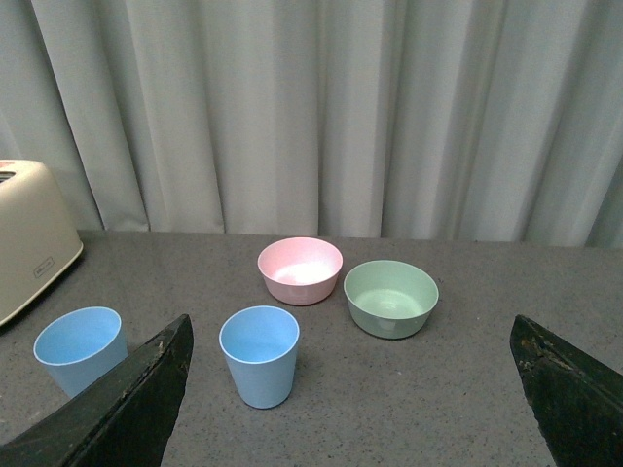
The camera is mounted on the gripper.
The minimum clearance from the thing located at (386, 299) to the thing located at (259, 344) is 93mm.
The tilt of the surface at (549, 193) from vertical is 2°.
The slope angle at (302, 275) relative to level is 17°.
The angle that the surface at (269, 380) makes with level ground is 81°.
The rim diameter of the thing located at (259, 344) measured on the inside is 71mm.
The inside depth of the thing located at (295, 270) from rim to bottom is 46mm.
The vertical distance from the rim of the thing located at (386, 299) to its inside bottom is 46mm.
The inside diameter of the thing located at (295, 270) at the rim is 116mm.
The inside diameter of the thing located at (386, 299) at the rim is 115mm.
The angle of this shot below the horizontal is 29°.
